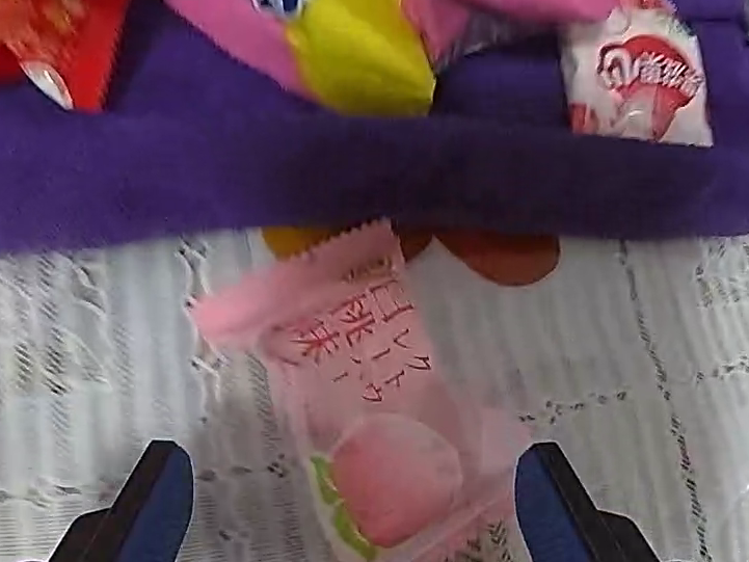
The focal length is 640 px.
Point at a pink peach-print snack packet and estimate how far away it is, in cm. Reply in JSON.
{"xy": [365, 399], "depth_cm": 12.7}
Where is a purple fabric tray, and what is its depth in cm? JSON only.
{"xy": [158, 183], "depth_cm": 12.6}
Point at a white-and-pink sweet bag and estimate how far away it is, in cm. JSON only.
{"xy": [639, 73], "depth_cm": 18.3}
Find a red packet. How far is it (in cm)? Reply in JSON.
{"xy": [2, 36], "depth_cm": 13.4}
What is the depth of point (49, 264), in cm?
13.9
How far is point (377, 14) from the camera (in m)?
0.142
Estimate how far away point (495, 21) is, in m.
0.153
